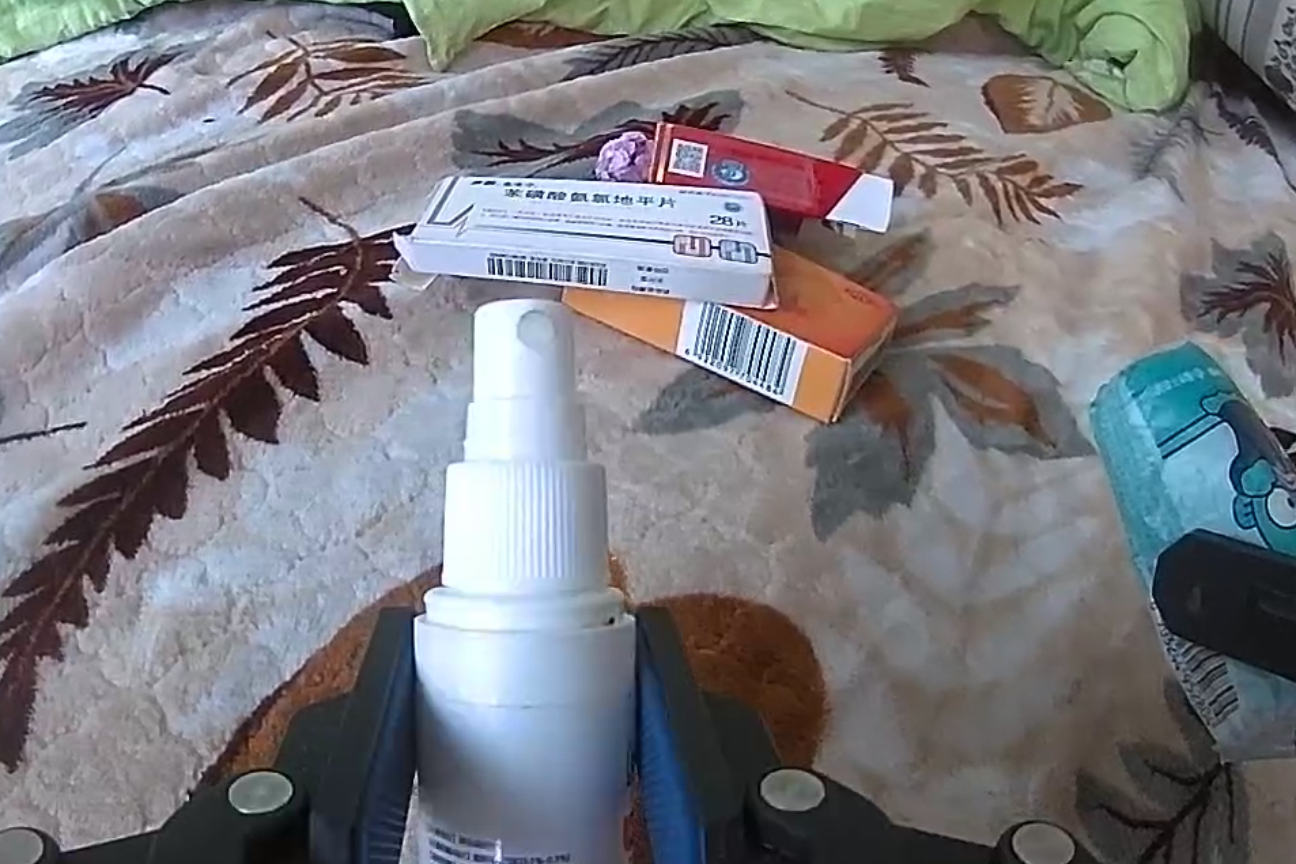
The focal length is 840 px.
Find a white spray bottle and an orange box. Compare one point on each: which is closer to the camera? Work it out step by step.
White spray bottle: pixel (518, 735), depth ~ 9.4 cm
Orange box: pixel (749, 325), depth ~ 24.3 cm
Comparison: 9.4 < 24.3
Answer: white spray bottle
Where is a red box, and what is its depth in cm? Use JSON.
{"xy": [758, 172], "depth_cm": 27.4}
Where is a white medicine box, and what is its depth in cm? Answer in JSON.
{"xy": [603, 237], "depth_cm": 24.9}
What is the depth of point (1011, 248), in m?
0.32
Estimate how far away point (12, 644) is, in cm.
17.4
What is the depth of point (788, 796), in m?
0.08
